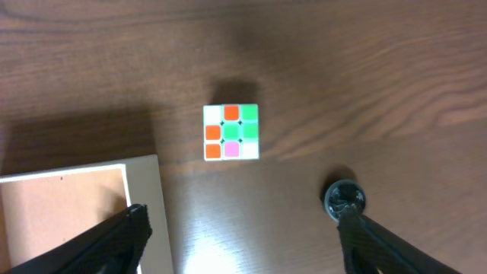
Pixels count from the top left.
(1) Would the hand remain short of the multicoloured cube following a 200 mm forward move along its axis? (Y/N)
Solution: N
(2) Which way should I jog the tool to line it up with the multicoloured cube, left or right?
Solution: Left
